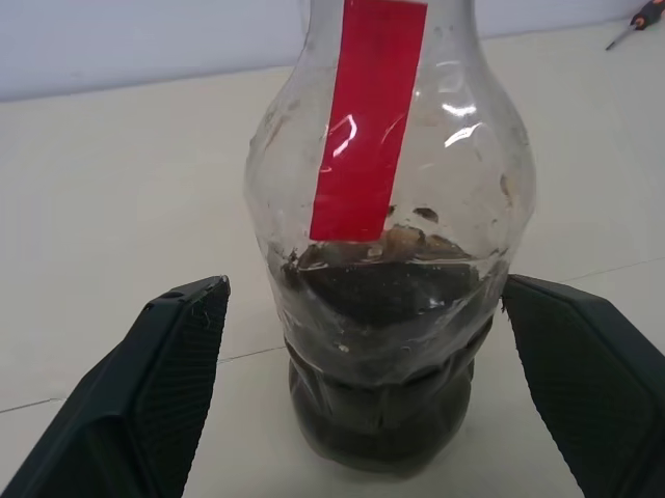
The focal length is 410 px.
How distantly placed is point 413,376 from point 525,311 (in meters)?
0.029

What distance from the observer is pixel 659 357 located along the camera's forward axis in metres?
0.063

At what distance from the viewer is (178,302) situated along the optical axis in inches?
3.10

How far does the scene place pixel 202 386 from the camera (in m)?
0.080

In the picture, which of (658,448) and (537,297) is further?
(537,297)

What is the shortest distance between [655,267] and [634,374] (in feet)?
0.565

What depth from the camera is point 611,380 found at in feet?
0.213

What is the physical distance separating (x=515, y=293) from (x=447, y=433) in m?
0.051

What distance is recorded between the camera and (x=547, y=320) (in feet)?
0.268

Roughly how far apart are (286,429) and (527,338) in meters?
0.084

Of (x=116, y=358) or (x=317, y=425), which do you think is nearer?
(x=116, y=358)

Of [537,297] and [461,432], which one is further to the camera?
[461,432]

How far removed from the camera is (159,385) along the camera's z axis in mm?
65

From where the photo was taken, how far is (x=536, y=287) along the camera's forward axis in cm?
8.8

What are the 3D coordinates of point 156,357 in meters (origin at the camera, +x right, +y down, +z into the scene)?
(-0.028, 0.017, 0.065)

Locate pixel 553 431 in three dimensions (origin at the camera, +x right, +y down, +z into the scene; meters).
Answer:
(0.043, 0.035, 0.078)

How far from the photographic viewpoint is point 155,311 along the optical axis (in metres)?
0.076

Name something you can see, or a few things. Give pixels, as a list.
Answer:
- upright bottle (390, 239)
